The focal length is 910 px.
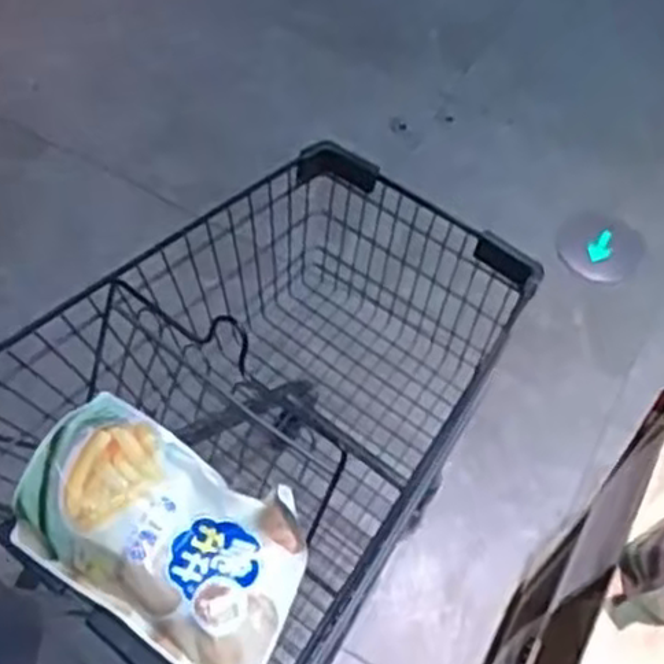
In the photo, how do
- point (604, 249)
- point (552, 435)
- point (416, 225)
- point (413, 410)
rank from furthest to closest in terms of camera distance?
point (604, 249), point (552, 435), point (413, 410), point (416, 225)

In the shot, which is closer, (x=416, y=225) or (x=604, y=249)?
(x=416, y=225)

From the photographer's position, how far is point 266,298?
1.23 meters

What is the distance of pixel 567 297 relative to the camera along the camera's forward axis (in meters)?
1.95

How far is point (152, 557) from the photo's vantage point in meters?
0.81

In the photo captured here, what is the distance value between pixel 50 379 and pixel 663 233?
4.782 feet

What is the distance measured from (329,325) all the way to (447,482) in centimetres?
47.6

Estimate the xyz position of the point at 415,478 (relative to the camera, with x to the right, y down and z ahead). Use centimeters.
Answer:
(10.9, 19.3, 124.0)

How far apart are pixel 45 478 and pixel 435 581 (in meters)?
0.85

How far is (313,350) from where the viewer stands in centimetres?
127.1

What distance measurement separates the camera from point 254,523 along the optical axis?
2.719ft

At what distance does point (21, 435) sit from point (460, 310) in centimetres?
53.7

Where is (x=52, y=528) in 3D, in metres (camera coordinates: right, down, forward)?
(-0.259, 0.182, 0.845)

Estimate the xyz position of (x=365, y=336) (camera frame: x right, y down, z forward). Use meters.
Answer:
(0.046, 0.006, 1.266)

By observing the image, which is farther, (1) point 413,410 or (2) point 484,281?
(1) point 413,410

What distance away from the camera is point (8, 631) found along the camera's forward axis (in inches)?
12.33

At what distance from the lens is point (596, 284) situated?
1944 millimetres

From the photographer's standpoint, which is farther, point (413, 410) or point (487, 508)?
point (487, 508)

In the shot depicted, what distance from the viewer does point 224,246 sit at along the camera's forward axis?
3.494ft

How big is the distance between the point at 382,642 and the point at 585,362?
2.331ft

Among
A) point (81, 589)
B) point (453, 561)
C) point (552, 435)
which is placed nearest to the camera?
point (81, 589)

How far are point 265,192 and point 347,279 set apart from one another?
0.21 m

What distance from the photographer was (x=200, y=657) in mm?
806
